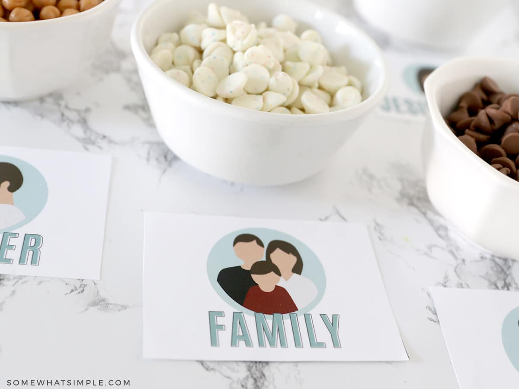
What's the range from the camera to the card with family text at [263, 292]? (Unit: centimeters) Tell me briefly. It's about 29.6 cm away.
how far the card with family text at [263, 292] from the spot at [20, 260]
(Unit: centimeters) Tell me briefly. They're about 8.7 cm apart.
Please report the distance between the lens and the spot at [267, 147]. (Unit: centimeters) Tell me briefly. It's roughly 30.3 cm from the lens.
Distance between the spot at [267, 147] and the spot at [502, 185] please
(Unit: centimeters) Tell me briefly. It comes to 8.8 cm.
How far off is the spot at [502, 185] from whoever took this picture? (Unit: centimeters) Tell me briefly. It's about 30.0 cm away.
